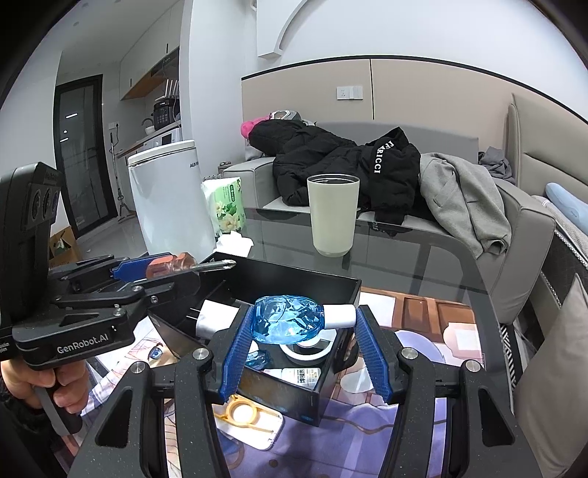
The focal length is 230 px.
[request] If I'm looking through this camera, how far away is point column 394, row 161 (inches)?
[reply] 26.2 in.
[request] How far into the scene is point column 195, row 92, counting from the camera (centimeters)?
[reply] 107.5 cm.
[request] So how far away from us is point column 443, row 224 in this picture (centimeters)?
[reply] 64.3 cm.
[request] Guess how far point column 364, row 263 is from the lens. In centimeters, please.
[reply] 36.4 cm.
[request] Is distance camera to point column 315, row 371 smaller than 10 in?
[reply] Yes.
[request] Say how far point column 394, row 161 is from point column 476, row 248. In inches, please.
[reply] 15.8 in.
